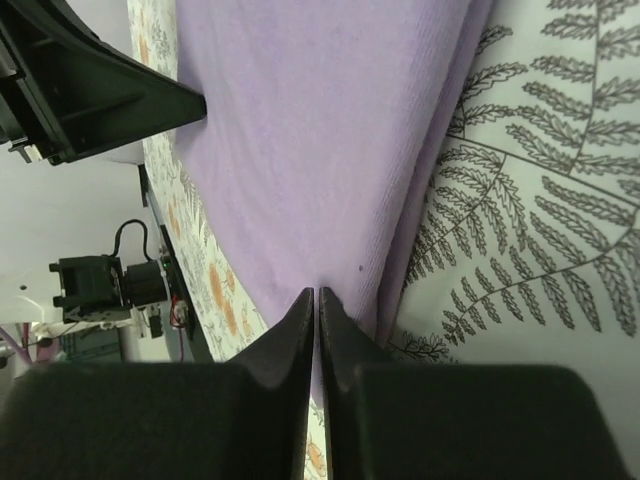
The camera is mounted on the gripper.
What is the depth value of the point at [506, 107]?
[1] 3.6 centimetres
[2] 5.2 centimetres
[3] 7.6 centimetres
[3]
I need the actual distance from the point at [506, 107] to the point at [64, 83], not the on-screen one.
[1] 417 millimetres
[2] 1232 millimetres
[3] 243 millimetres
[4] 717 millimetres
[3]
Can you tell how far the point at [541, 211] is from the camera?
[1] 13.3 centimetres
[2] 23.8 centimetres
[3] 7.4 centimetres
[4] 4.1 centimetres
[3]
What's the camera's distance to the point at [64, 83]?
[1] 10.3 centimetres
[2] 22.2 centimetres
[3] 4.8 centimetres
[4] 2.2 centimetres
[2]
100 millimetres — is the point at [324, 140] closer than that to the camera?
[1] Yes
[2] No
[2]
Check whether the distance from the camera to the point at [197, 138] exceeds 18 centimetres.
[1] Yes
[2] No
[1]
